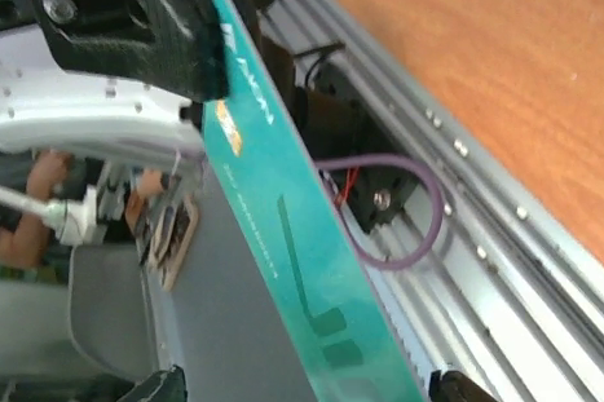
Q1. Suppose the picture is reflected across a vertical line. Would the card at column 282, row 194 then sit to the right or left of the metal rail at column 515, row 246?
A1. Right.

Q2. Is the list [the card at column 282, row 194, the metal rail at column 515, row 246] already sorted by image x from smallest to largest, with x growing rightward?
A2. Yes.

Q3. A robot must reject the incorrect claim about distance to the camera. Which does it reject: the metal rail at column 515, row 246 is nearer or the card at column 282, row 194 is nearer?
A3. The metal rail is nearer.

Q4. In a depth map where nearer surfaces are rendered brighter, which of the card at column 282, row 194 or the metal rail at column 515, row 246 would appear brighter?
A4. The card.

